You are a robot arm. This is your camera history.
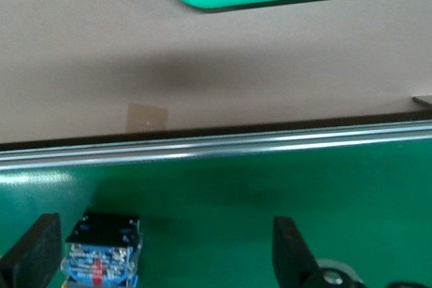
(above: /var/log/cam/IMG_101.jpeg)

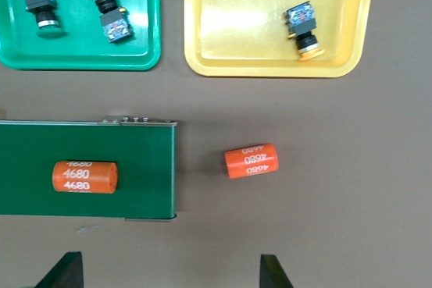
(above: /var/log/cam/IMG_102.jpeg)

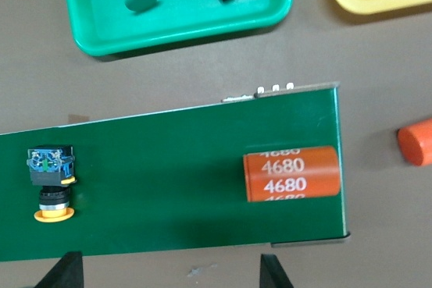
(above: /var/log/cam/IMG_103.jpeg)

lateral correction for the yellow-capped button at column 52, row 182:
5.3 inches to the left
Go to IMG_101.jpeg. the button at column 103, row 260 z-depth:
6.8 inches
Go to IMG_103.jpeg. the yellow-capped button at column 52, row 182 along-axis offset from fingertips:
5.9 inches
